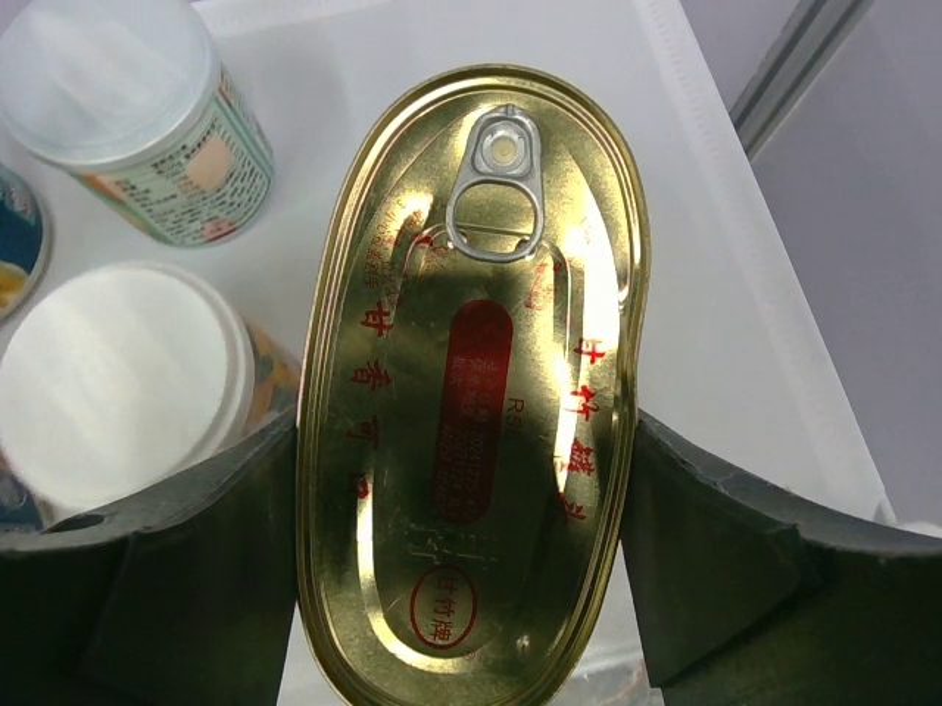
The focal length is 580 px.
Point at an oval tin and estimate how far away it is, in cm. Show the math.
Pixel: (468, 412)
Edge pixels: (305, 375), (635, 401)
Size in pixels = sqrt((635 - 305)^2 + (401 - 375)^2) = 331 px
Actual size ≈ 7.1 cm
Distance from the camera = focal length * actual size / size in pixels = 580 * 7.1 / 331 = 12.4 cm
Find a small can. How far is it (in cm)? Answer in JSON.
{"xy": [24, 228], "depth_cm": 21.8}
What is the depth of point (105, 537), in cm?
6.5
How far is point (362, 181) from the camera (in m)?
0.121
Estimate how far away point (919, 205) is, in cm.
38.0
